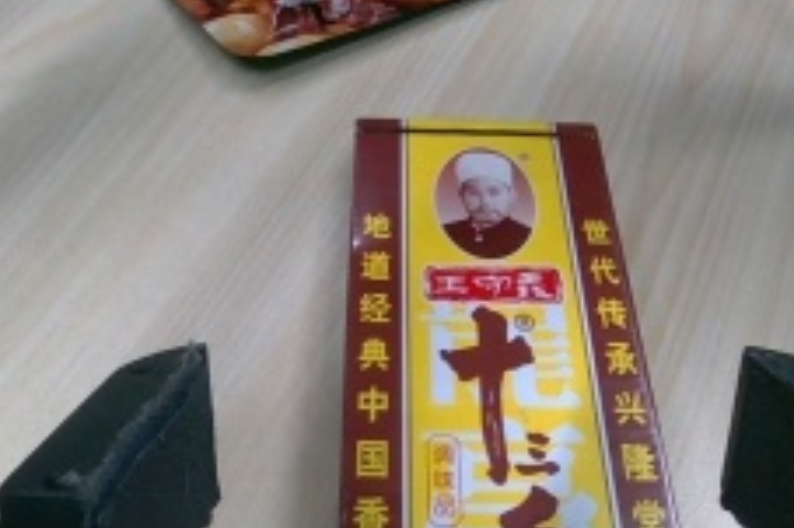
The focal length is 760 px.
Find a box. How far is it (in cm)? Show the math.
Location: (515, 400)
Edge pixels: (344, 391), (652, 396)
Span in pixels = sqrt((652 - 344)**2 + (396 - 391)**2) = 308 px
Physical span ~ 5.7 cm
Distance from the camera = focal length * physical span / span in pixels = 760 * 5.7 / 308 = 14.1 cm
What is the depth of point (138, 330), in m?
0.17
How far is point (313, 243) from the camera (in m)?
0.19
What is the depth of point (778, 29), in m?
0.25
